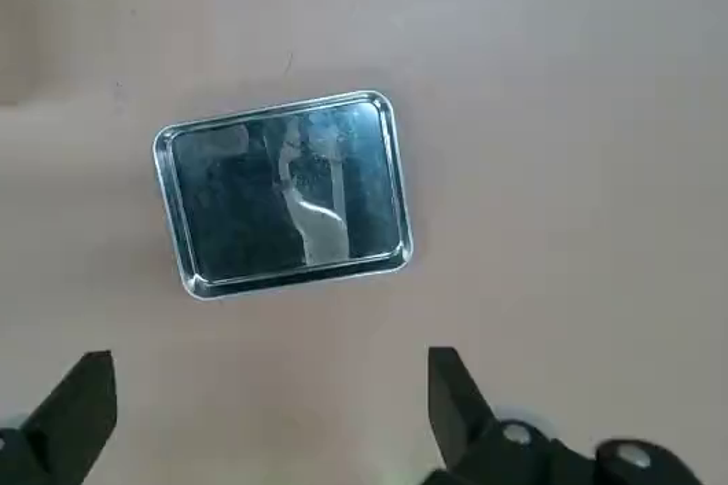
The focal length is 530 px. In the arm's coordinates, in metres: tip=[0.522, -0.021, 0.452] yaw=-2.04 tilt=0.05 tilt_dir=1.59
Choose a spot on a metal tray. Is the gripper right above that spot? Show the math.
Metal tray: pixel (283, 194)
Where the gripper would land: (318, 158)
Offset right in the image ≈ -0.039 m
Offset up in the image ≈ -0.040 m
Image right, in the arm's axes = (cos(yaw), sin(yaw)) = (cos(-2.04), sin(-2.04)) = (-0.452, -0.892)
Image up, in the arm's axes = (-sin(yaw), cos(yaw)) = (0.892, -0.452)
Move = offset right × image right + offset up × image up = -0.039 × (-0.452, -0.892) + (-0.040) × (0.892, -0.452) = (-0.018, 0.053) m
Goal = tip + move = (0.522, -0.021) + (-0.018, 0.053) = (0.504, 0.032) m
Length of the move = √((-0.018)² + 0.053²) = 0.056 m
Lined up (within 0.02 m)? 0.056 ≥ 0.02, so no
